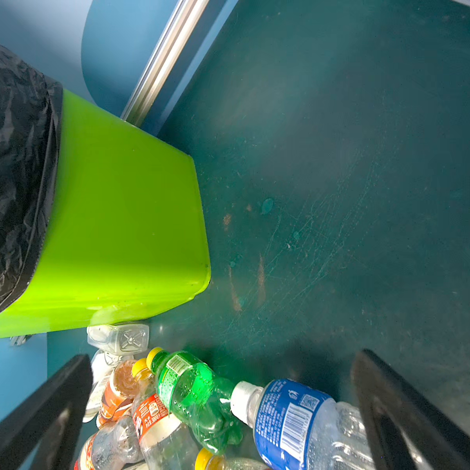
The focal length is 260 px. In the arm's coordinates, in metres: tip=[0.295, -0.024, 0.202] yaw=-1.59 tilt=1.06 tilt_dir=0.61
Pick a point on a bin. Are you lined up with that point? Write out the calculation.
Bin: pixel (123, 263)
Spot straight below the gripper: (376, 330)
Offset right in the picture ≈ -0.208 m
Offset up in the picture ≈ 0.065 m
Picture right, in the arm's axes = (cos(yaw), sin(yaw)) = (cos(-1.59), sin(-1.59)) = (-0.019, -1.000)
Picture up, in the arm's axes = (-sin(yaw), cos(yaw)) = (1.000, -0.019)
Move = offset right × picture right + offset up × picture up = -0.208 × (-0.019, -1.000) + 0.065 × (1.000, -0.019) = (0.069, 0.207) m
New position = tip + move = (0.295, -0.024) + (0.069, 0.207) = (0.364, 0.183) m
Length of the move = √(0.069² + 0.207²) = 0.218 m
Lined up (within 0.02 m)? 0.218 ≥ 0.02, so no
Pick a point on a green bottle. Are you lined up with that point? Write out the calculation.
Green bottle: pixel (192, 390)
Spot straight below the gripper: (376, 330)
Offset right in the picture ≈ -0.181 m
Offset up in the picture ≈ -0.063 m
Picture right, in the arm's axes = (cos(yaw), sin(yaw)) = (cos(-1.59), sin(-1.59)) = (-0.019, -1.000)
Picture up, in the arm's axes = (-sin(yaw), cos(yaw)) = (1.000, -0.019)
Move = offset right × picture right + offset up × picture up = -0.181 × (-0.019, -1.000) + (-0.063) × (1.000, -0.019) = (-0.060, 0.182) m
New position = tip + move = (0.295, -0.024) + (-0.060, 0.182) = (0.235, 0.158) m
Length of the move = √((-0.060)² + 0.182²) = 0.192 m
Lined up (within 0.02 m)? 0.192 ≥ 0.02, so no
